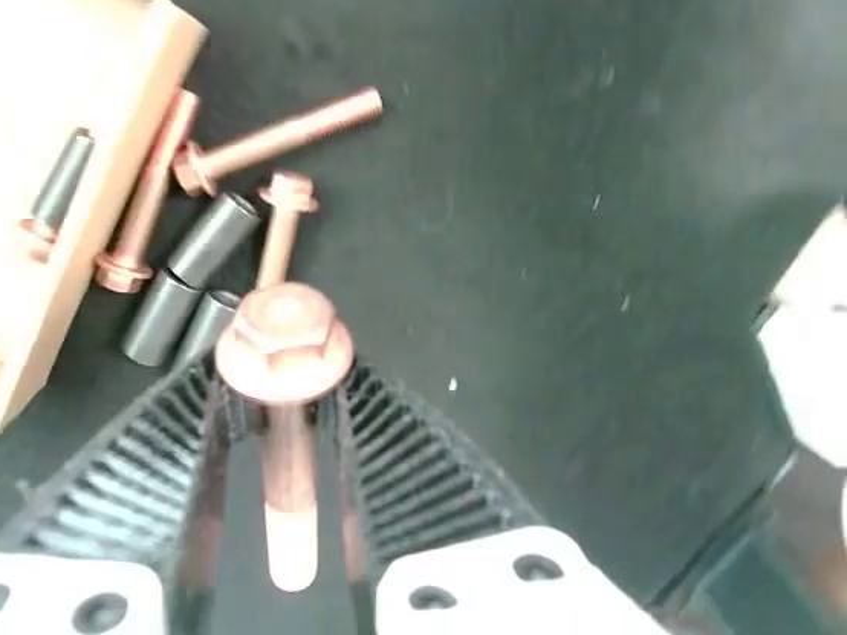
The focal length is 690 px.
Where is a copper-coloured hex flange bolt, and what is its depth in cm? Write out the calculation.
Pixel: (199, 169)
Edge pixels: (176, 175), (381, 112)
Size in the image = sqrt((381 - 176)**2 + (175 - 112)**2) = 214 px
Real size ~ 8.3 cm
Depth = focal length * real size / size in the image = 690 * 8.3 / 214 = 26.8 cm
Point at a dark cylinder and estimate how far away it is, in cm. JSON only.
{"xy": [230, 221], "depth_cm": 26.7}
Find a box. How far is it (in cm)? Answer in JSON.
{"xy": [9, 39], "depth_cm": 27.4}
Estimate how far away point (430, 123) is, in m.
0.263
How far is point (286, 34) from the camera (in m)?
0.270
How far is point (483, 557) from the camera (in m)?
0.079
